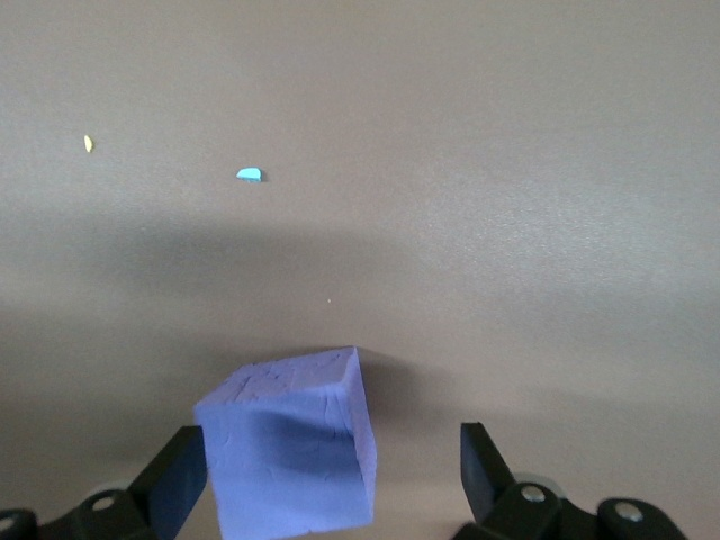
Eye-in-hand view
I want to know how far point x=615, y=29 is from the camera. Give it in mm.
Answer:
The distance from the camera to point x=615, y=29 is 213 mm.
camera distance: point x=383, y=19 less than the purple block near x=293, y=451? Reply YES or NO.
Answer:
NO
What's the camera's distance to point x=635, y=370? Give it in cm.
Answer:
Measured from the camera, point x=635, y=370 is 22 cm away.
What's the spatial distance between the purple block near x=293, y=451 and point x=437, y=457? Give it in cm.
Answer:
Point x=437, y=457 lies at a distance from the purple block near x=293, y=451 of about 9 cm.
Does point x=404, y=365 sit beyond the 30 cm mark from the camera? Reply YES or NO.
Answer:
NO
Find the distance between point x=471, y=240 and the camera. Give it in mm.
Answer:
Looking through the camera, point x=471, y=240 is about 221 mm away.
